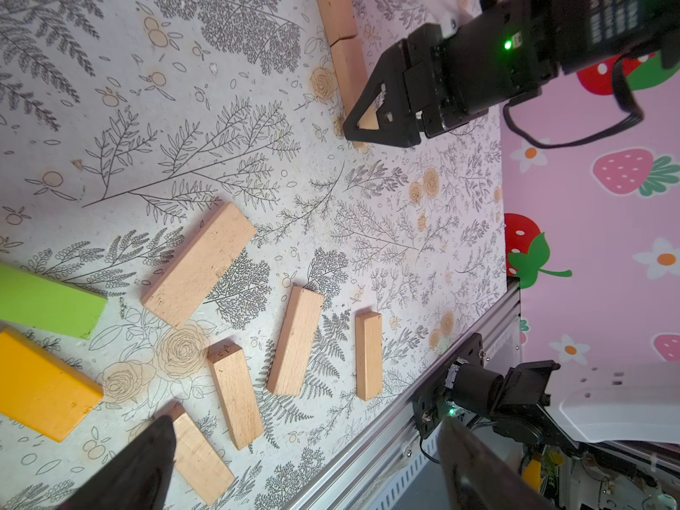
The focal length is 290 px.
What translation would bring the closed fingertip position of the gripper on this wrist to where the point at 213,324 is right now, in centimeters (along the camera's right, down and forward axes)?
(-8.8, -0.2, 11.8)

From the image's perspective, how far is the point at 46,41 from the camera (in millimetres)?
141

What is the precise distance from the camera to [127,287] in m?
0.170

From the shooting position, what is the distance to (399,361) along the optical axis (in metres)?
0.379

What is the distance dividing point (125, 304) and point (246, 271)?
86 millimetres

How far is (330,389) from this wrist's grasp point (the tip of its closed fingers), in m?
0.220

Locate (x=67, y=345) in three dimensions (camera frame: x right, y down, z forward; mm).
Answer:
(-162, 50, 150)

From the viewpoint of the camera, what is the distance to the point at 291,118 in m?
0.250

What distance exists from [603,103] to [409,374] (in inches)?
19.34

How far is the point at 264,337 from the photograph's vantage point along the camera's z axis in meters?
0.241

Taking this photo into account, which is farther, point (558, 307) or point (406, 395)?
point (558, 307)

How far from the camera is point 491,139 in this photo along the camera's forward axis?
1.727 feet

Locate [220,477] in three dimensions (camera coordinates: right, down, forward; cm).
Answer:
(-9.2, 16.1, 20.5)

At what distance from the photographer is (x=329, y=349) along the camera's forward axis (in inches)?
11.58

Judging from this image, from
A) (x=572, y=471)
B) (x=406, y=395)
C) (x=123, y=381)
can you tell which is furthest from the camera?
(x=572, y=471)

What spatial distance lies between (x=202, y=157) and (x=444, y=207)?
339 millimetres

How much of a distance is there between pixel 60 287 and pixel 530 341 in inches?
31.85

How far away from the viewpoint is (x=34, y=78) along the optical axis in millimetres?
138

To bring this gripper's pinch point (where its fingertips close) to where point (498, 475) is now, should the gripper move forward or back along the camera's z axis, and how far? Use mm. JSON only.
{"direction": "back", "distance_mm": 23}

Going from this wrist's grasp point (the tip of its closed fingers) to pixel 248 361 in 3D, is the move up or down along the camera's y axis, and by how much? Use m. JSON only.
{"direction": "down", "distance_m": 0.031}

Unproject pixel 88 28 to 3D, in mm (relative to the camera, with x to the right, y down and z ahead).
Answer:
(-145, -122, 153)

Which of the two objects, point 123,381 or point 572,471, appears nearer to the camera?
point 123,381

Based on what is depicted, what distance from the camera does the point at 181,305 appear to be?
181 mm

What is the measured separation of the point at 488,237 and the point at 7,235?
0.602m

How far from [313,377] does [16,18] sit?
0.307 metres

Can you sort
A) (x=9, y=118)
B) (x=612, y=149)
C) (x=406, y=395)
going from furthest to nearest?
(x=612, y=149)
(x=406, y=395)
(x=9, y=118)
